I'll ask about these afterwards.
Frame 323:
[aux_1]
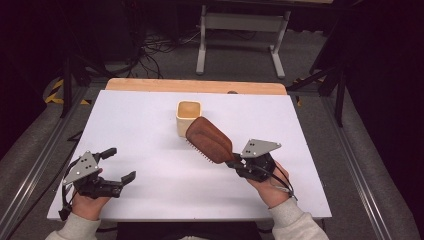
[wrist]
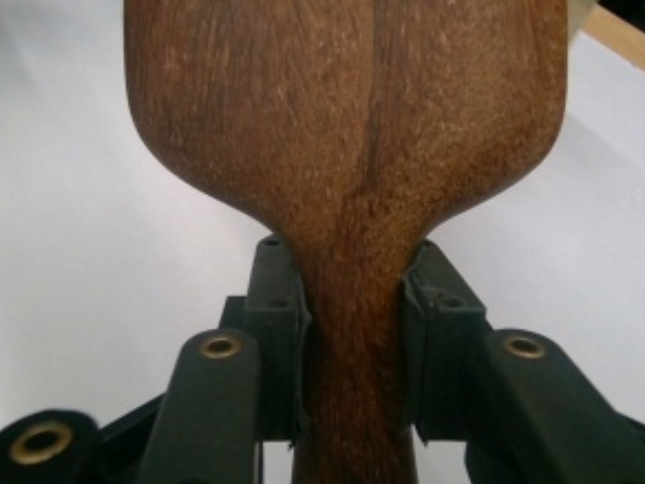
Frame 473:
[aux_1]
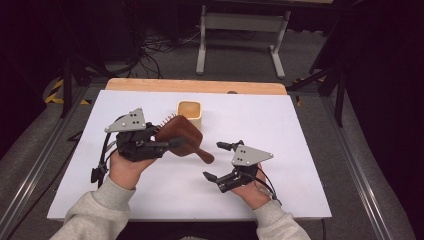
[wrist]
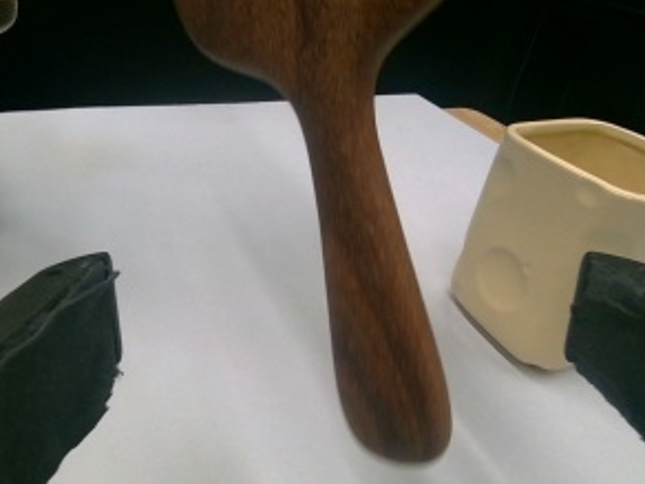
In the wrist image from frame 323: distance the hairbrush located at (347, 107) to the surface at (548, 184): 0.247 meters
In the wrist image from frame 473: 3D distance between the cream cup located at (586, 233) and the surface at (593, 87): 1.445 meters
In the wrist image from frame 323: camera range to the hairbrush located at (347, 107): 0.083 meters
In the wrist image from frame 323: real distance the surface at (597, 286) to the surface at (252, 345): 0.236 meters
